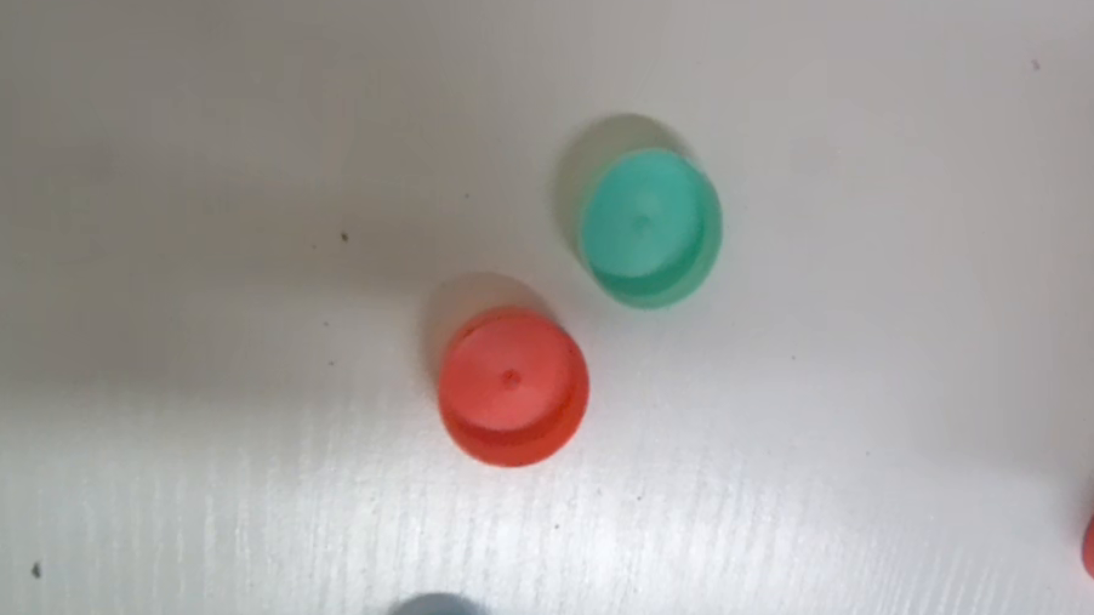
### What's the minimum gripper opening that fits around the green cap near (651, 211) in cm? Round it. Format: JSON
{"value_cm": 3}

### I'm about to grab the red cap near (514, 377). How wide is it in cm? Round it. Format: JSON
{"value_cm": 3}

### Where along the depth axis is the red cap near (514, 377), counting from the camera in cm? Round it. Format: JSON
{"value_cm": 15}

